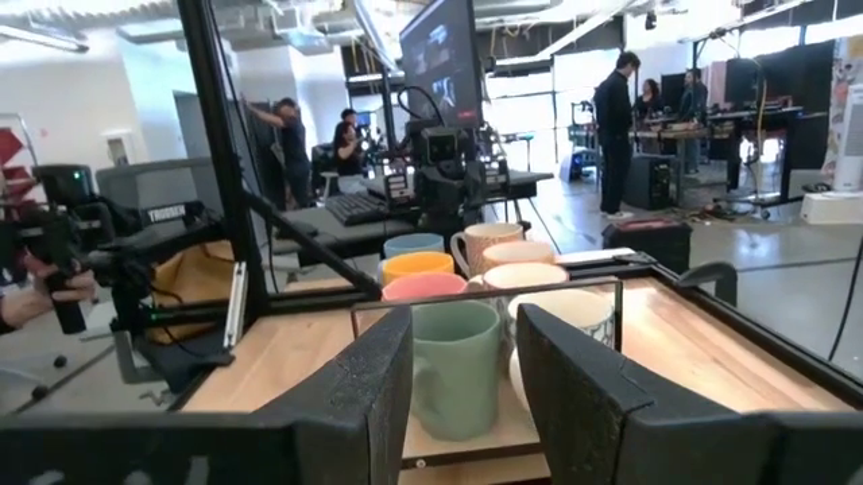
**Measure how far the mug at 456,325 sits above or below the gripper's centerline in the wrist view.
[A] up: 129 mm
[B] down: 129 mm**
B

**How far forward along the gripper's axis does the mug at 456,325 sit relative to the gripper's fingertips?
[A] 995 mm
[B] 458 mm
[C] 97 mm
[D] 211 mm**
D

